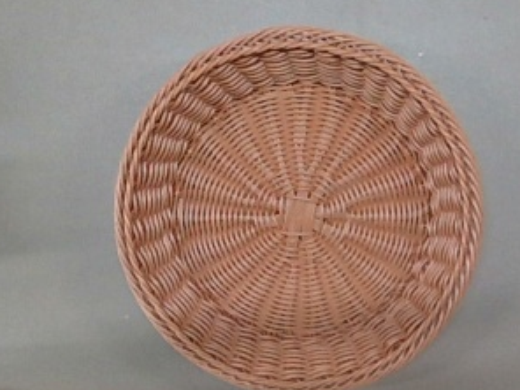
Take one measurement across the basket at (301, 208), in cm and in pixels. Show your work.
Physical size ≈ 29.0 cm
Opposite edges: (116, 211), (480, 211)
Size in pixels = 480 - 116 = 364 px
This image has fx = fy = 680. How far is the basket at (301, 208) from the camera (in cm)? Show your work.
Depth = focal length × physical size / size in pixels = 680 × 29.0 / 364 = 54.2 cm
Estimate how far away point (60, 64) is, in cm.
57.2
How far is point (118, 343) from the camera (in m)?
0.61
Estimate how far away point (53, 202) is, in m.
0.59
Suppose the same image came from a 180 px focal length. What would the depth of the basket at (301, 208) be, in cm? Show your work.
Depth = focal length × physical size / size in pixels = 180 × 29.0 / 364 = 14.3 cm
